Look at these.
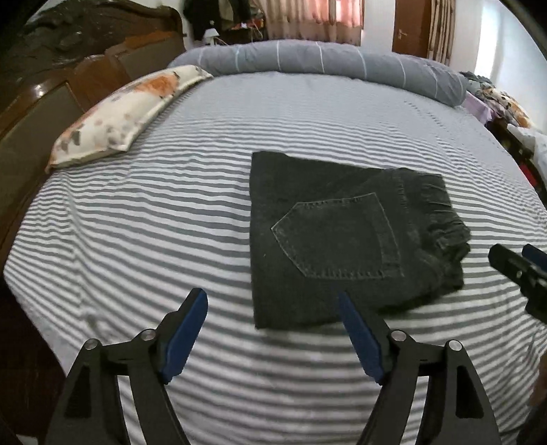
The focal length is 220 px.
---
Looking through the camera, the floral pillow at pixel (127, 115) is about 40.9 cm away.
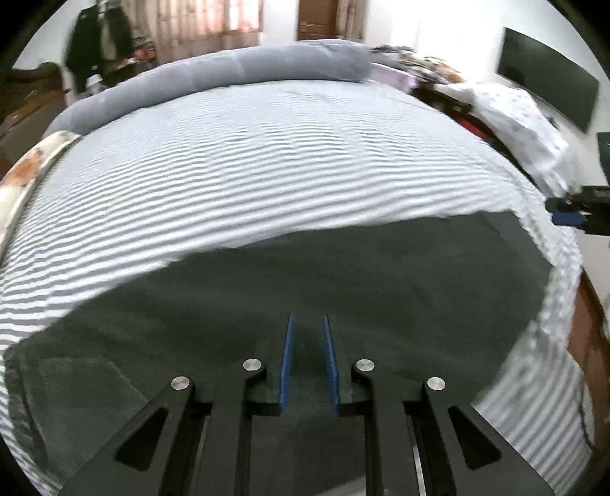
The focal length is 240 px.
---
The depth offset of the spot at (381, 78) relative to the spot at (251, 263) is 159.6 cm.
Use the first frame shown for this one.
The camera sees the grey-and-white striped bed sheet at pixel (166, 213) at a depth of 27.6 cm.
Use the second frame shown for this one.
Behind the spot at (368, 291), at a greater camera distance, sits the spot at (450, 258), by 3.3 cm.
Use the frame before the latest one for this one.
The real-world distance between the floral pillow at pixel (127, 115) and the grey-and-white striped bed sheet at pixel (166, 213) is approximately 36.7 cm.
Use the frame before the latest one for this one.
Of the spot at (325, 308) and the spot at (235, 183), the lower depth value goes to the spot at (325, 308).
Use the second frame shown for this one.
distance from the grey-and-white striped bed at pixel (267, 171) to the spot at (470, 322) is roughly 31.8 cm
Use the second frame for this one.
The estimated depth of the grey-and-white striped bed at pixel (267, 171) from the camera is 31.4 cm.
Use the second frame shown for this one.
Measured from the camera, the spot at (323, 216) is 26.5 cm away.
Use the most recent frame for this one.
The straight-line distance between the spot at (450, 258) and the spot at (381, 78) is 251.2 cm.
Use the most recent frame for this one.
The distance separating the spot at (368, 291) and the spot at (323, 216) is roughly 10.2 cm.
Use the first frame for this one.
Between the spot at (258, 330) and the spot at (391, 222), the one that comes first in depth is the spot at (258, 330).
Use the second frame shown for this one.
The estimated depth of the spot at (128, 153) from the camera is 35.7 cm.
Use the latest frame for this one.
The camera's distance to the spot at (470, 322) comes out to 19.6 cm.
